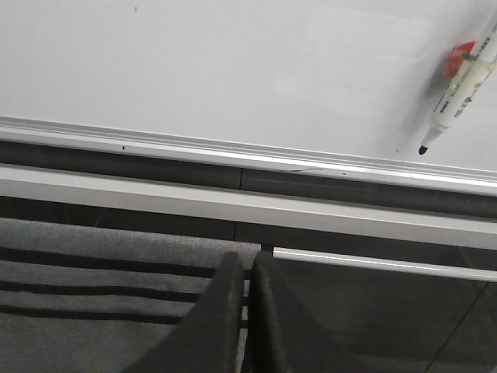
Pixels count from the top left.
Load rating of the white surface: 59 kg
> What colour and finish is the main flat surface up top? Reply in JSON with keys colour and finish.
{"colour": "white", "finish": "smooth"}
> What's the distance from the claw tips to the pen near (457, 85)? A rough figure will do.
The Euclidean distance from the gripper fingertips to the pen near (457, 85) is 0.19 m.
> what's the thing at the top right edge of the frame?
a pen or marker with a dark tip
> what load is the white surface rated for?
59 kg
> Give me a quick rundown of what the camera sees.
A plain white surface fills the top of the view, with a white and red pen-like object at its right side. Below its edge are pale horizontal rails and a dark grey area with black stripes on the left. A blurry dark shape, likely part of the gripper, pokes up from the bottom middle.
